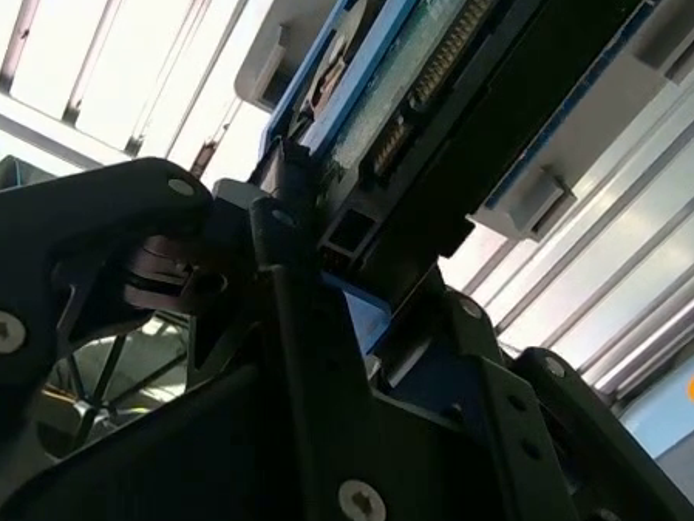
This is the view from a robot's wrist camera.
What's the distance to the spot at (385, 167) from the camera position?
0.115 m

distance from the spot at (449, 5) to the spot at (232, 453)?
0.084 m

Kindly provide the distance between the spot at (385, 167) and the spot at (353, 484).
0.063 m

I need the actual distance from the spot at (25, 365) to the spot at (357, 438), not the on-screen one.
0.039 m

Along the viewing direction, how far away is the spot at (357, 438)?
0.075 m

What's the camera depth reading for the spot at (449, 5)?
0.110 m

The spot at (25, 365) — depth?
0.064 m

